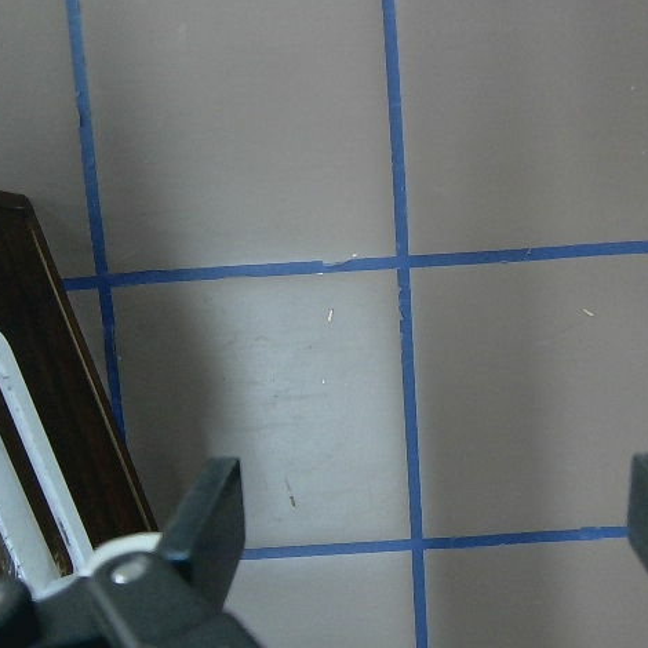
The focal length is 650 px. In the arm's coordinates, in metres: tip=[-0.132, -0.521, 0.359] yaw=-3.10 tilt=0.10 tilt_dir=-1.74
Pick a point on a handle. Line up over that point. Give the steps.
Handle: at (33, 434)
Where the gripper would land: (404, 315)
Gap right in the image: about -0.208 m
Gap up in the image: about -0.046 m
Image right, in the arm's axes = (cos(yaw), sin(yaw)) = (cos(-3.10), sin(-3.10)) = (-0.999, -0.042)
Image up, in the arm's axes = (-sin(yaw), cos(yaw)) = (0.042, -0.999)
Move = gap right * image right + gap up * image up = -0.208 * (-0.999, -0.042) + (-0.046) * (0.042, -0.999) = (0.206, 0.055) m
New position = tip + move = (-0.132, -0.521) + (0.206, 0.055) = (0.074, -0.466) m
Length of the move = sqrt(0.206^2 + 0.055^2) = 0.213 m
Lined up before the move (within 0.02 m)? 0.213 >= 0.02, so no
